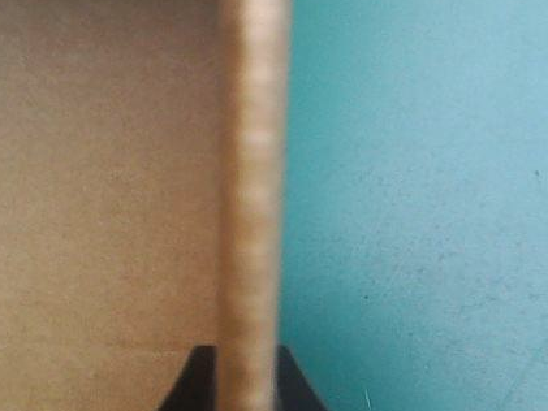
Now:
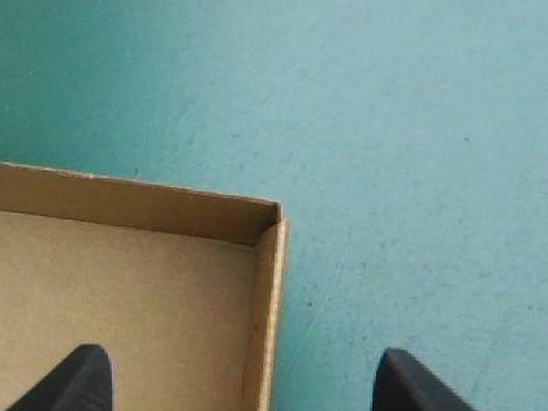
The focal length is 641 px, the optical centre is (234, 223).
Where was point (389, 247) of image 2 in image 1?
[447, 259]
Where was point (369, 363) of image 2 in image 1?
[411, 356]
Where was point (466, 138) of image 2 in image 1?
[537, 171]
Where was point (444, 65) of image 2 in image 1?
[526, 106]
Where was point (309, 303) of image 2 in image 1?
[365, 296]
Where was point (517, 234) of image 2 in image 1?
out of view
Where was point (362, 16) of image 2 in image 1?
[455, 59]
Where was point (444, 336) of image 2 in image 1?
[485, 344]
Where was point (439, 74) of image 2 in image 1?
[519, 113]
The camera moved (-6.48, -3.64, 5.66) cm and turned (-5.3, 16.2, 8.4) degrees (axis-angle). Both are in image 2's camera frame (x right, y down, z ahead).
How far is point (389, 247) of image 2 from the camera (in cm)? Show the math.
In image 1: (447, 259)
Lens distortion: small
Corrected for the turn = (447, 259) rotated by (5.3, -16.2, -8.4) degrees = (258, 182)
Parallax in x = 258 - 389 = -131 px
Pixels from centre = 258 - 234 = 24 px
Depth = (focal length · move right - pixels from centre · move ahead) / parallax = (641 · (-6.48) - 24 · 5.66) / (-131) = (-4153.68 - 135.84) / (-131) = -4289.52 / (-131) = 32.7 cm
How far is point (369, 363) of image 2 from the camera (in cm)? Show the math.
In image 1: (411, 356)
Lens distortion: small
Corrected for the turn = (411, 356) rotated by (5.3, -16.2, -8.4) degrees = (237, 278)
Parallax in x = 237 - 369 = -132 px
Pixels from centre = 237 - 234 = 3 px
Depth = (focal length · move right - pixels from centre · move ahead) / parallax = (641 · (-6.48) - 3 · 5.66) / (-132) = (-4153.68 - 16.98) / (-132) = -4170.66 / (-132) = 31.6 cm
